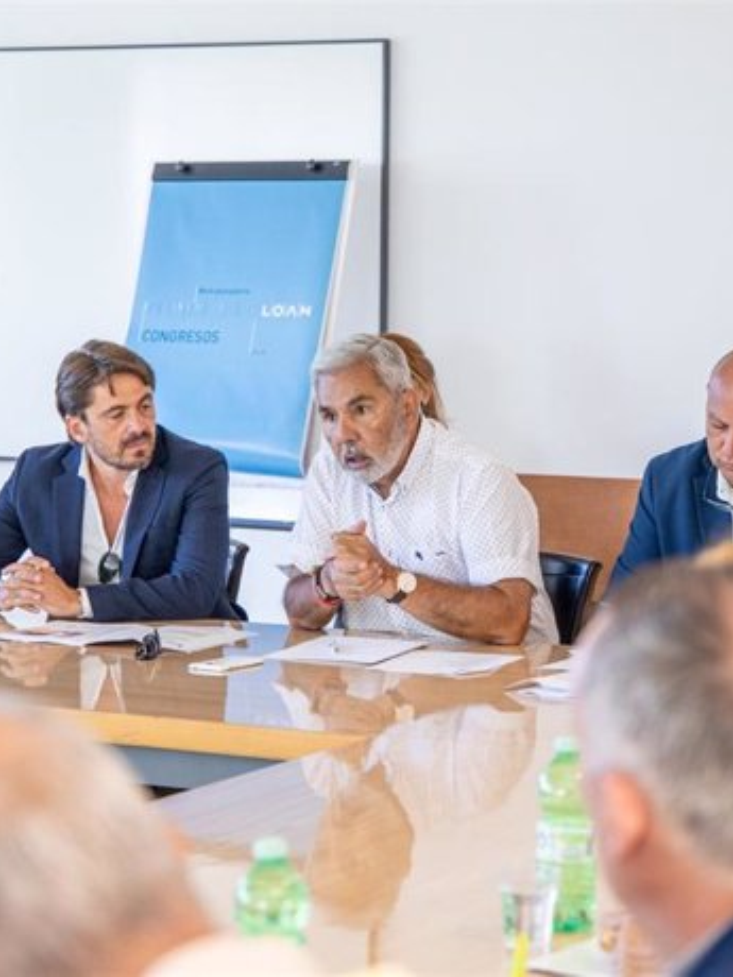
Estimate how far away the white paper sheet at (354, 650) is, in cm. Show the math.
Opposite edges: (278, 650), (416, 650)
Physical size ≈ 27.3 cm
Apparent size = 416 - 278 = 138 px
Focal length ≈ 2010 px
Distance from the camera = focal length · physical size / apparent size = 2010 · 27.3 / 138 = 397.6 cm
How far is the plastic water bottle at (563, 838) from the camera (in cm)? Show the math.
Opposite edges: (555, 739), (577, 939)
Physical size ≈ 23.4 cm
Apparent size = √((577 - 555)² + (939 - 739)²) = 201 px
Distance from the camera = focal length · physical size / apparent size = 2010 · 23.4 / 201 = 234.0 cm
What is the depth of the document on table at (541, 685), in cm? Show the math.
Opposite edges: (510, 692), (571, 684)
Physical size ≈ 11.0 cm
Apparent size = √((571 - 510)² + (692 - 684)²) = 62 px
Distance from the camera = focal length · physical size / apparent size = 2010 · 11.0 / 62 = 356.6 cm
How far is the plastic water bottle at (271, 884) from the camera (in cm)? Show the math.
Opposite edges: (273, 837), (273, 937)
Physical size ≈ 9.9 cm
Apparent size = 937 - 837 = 100 px
Distance from the camera = focal length · physical size / apparent size = 2010 · 9.9 / 100 = 199.0 cm
